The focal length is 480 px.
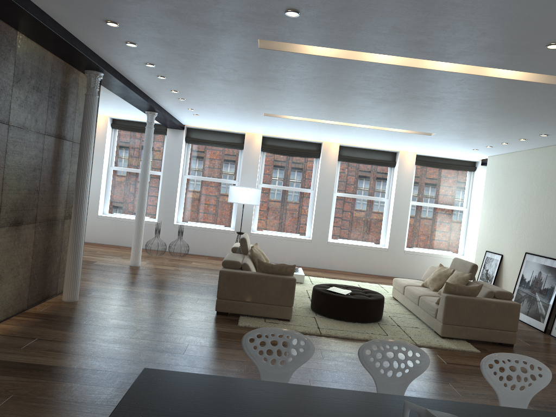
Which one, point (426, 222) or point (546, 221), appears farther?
point (426, 222)

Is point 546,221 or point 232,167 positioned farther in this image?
point 232,167

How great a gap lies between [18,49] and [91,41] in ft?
2.28

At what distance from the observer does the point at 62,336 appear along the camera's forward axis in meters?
4.76

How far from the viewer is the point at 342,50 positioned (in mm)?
4595

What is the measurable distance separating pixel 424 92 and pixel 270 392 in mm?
4341

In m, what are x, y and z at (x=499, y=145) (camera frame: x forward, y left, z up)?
(8.81, -4.05, 1.15)

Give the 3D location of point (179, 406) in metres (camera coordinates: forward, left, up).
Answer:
(1.95, 0.40, -0.80)

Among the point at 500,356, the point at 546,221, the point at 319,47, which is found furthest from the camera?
the point at 546,221

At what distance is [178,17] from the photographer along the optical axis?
3978mm

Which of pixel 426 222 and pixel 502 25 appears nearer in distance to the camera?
pixel 502 25

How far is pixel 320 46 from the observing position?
14.1 ft

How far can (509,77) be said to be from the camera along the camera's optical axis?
4632 mm

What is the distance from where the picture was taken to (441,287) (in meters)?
7.81

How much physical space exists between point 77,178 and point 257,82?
2.55 meters

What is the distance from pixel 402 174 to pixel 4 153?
8800 mm

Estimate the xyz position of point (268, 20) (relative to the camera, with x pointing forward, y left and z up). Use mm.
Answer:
(3816, 75, 1491)

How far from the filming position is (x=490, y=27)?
3.45 metres

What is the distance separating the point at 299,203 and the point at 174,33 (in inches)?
300

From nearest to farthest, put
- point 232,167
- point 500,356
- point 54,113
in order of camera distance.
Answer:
point 500,356
point 54,113
point 232,167

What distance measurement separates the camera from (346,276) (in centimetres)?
1077

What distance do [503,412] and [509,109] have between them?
4.56m

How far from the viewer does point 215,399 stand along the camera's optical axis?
6.74 ft
